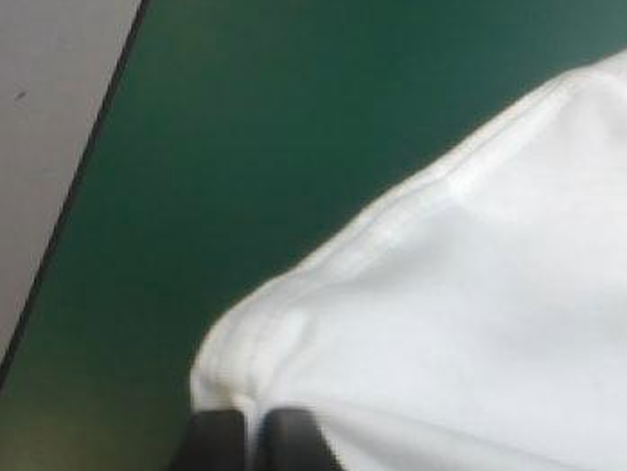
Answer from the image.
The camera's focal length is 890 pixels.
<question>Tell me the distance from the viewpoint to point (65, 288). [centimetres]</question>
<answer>25.0 centimetres from the camera.</answer>
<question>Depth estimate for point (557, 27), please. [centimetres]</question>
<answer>About 26.4 centimetres.</answer>
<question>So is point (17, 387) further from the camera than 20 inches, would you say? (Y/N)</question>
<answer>N.</answer>
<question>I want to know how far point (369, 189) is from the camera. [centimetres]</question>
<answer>Point (369, 189) sits about 25.3 centimetres away.</answer>
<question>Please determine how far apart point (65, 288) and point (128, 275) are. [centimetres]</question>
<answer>Close to 1.9 centimetres.</answer>
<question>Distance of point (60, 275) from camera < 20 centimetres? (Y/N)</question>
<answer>N.</answer>
